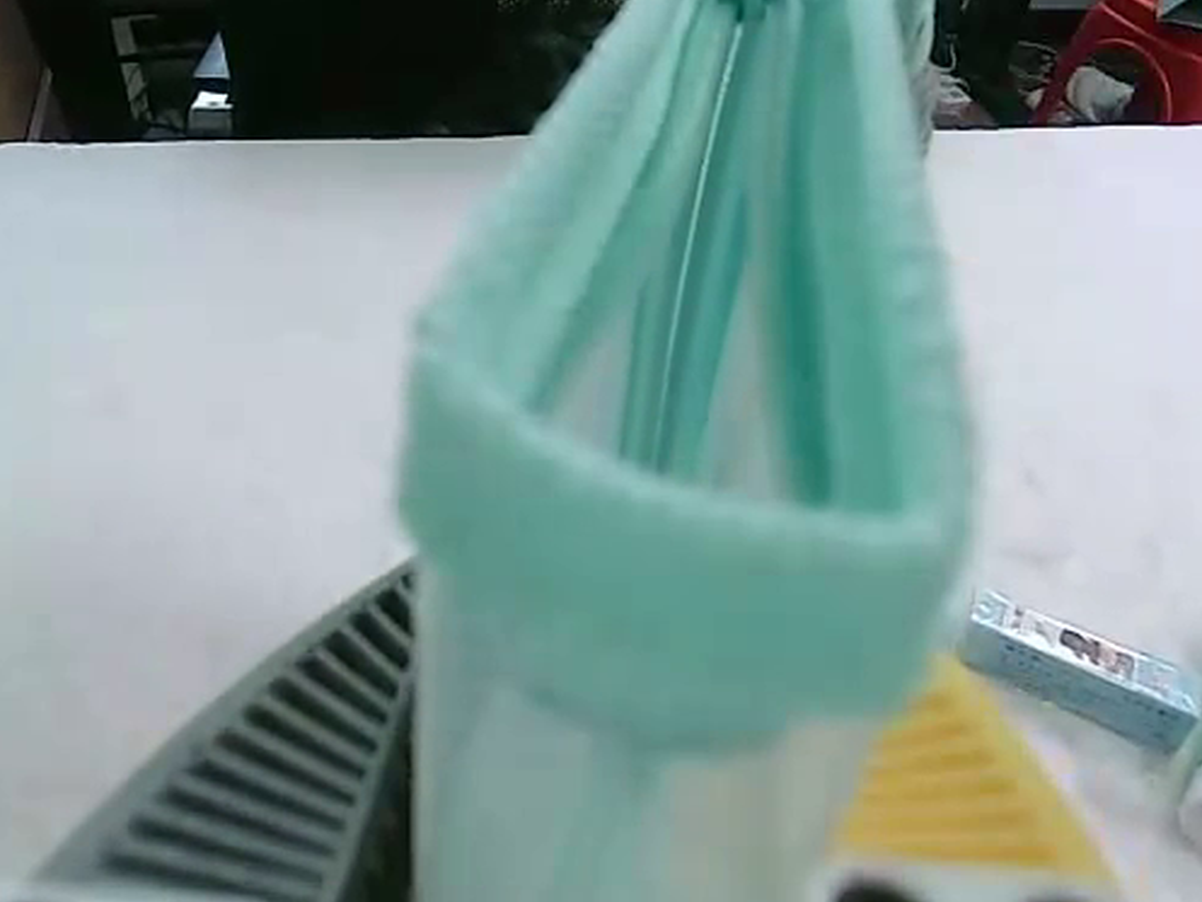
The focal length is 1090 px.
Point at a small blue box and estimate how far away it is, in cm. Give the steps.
Position in the image: (1079, 656)
Edges: (1064, 708), (1098, 636)
Span in the image = sqrt((1098 - 1064)**2 + (708 - 636)**2) = 80 px
True span ~ 2.0 cm
Distance = focal length * true span / span in the image = 1090 * 2.0 / 80 = 27.2 cm
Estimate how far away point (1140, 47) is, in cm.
149.7
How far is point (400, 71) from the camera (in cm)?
63.8
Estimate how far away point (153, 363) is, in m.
0.359
